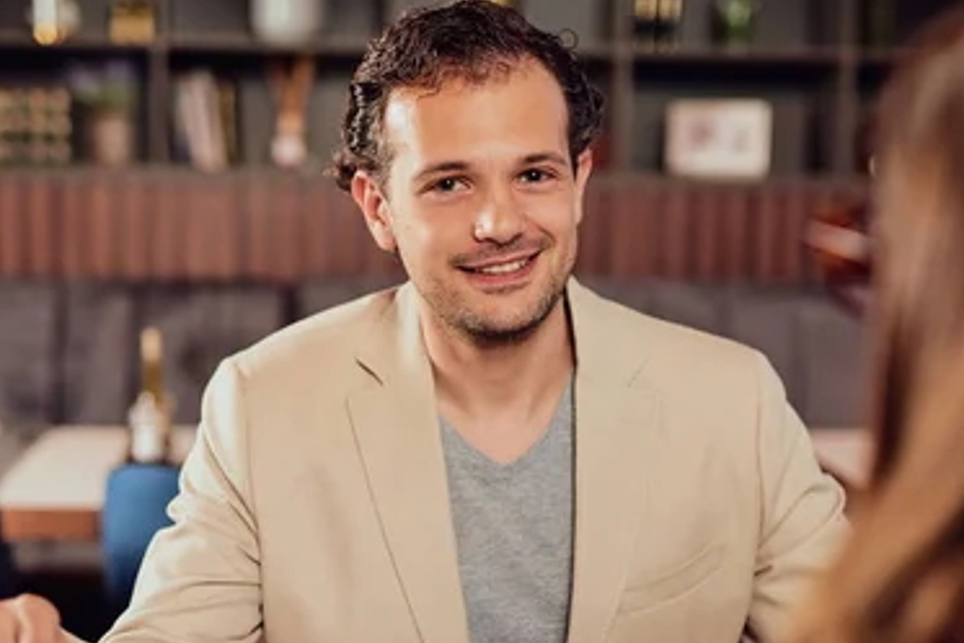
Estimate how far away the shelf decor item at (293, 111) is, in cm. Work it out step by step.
Opposite edges: (293, 58), (293, 167)
Actual size ≈ 30.3 cm
Size in pixels = 167 - 58 = 109 px
Focal length ≈ 1880 px
Distance = focal length × actual size / size in pixels = 1880 × 30.3 / 109 = 522.6 cm
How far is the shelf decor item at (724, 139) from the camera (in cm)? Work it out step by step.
Opposite edges: (664, 138), (771, 138)
Actual size ≈ 30.5 cm
Size in pixels = 771 - 664 = 107 px
Distance = focal length × actual size / size in pixels = 1880 × 30.5 / 107 = 535.9 cm
